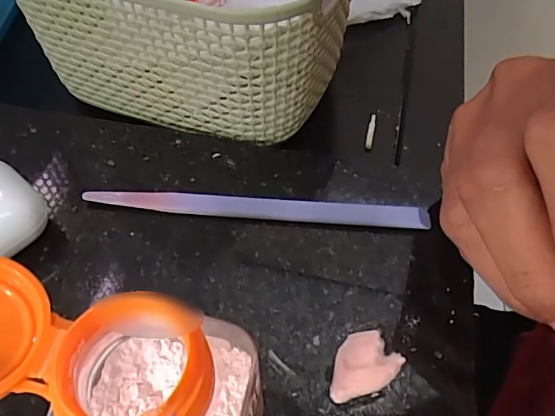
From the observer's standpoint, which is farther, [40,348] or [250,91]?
[250,91]

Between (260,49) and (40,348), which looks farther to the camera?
(260,49)

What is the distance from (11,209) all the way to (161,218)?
0.181 feet

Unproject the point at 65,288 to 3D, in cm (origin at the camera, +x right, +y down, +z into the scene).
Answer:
(-7.8, 3.0, 17.0)

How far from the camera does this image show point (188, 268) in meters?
0.18

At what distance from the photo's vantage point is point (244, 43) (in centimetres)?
18.3

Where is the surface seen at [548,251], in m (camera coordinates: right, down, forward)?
(0.068, 0.011, 0.121)

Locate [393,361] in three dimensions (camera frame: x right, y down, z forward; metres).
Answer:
(0.037, 0.049, 0.152)

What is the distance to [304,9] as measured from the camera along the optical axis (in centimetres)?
17.9

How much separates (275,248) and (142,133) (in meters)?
0.09

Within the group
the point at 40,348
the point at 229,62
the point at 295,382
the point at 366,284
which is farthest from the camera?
the point at 229,62

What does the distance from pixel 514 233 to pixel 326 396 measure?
73 millimetres

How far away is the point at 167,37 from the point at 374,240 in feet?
0.39

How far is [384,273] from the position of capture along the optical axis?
0.17m

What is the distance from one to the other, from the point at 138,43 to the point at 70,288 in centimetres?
10.9

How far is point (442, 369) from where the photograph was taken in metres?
0.15

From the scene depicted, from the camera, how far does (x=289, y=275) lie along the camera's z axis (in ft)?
0.57

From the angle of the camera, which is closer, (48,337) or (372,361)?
(48,337)

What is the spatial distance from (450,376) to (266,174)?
0.347ft

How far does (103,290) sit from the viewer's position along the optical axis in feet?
0.56

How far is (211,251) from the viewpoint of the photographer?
0.592 ft

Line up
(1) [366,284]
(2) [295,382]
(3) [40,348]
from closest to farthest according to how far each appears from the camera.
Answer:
1. (3) [40,348]
2. (2) [295,382]
3. (1) [366,284]

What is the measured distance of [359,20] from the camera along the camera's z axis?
0.32 meters
